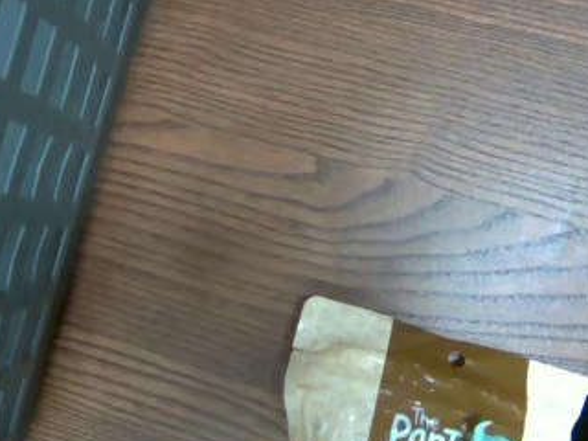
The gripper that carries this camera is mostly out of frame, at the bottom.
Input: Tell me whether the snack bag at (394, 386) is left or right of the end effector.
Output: right
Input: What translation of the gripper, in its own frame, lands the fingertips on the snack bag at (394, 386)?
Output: right 5.6cm / down 12.2cm / forward 14.1cm
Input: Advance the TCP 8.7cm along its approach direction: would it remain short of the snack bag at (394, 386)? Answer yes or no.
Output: yes
